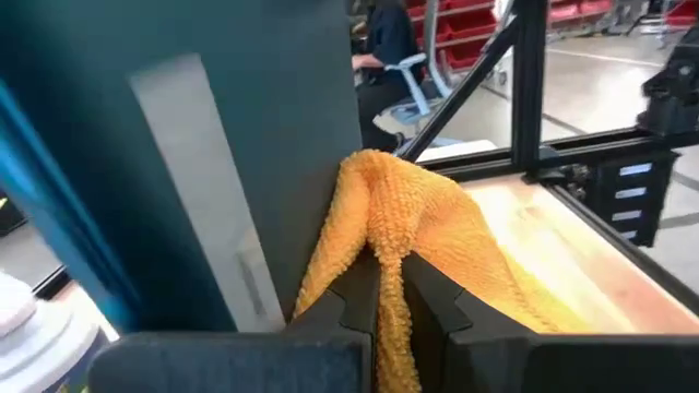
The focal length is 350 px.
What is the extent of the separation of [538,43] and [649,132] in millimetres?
270

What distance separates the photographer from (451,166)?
623mm

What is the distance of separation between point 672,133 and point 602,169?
11.8cm

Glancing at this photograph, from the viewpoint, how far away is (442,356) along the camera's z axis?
0.195 feet

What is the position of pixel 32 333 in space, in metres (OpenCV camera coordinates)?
(-0.143, 0.060, 0.156)

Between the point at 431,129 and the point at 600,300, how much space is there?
1.026ft

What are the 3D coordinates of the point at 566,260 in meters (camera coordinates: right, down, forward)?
(0.243, 0.070, 0.398)

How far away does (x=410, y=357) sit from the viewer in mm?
77

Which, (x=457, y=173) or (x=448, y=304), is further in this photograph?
(x=457, y=173)

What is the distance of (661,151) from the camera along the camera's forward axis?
0.561 meters

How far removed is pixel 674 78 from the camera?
1.775 ft

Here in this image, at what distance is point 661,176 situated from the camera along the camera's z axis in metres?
0.567

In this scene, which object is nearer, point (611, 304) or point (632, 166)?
point (611, 304)

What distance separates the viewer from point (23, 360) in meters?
0.152

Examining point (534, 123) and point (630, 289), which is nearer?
point (630, 289)

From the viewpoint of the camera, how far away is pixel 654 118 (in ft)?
1.886

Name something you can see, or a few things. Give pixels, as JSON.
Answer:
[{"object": "thin teal-edged flat panel", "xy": [186, 164]}]

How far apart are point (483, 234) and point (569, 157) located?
1.831 feet
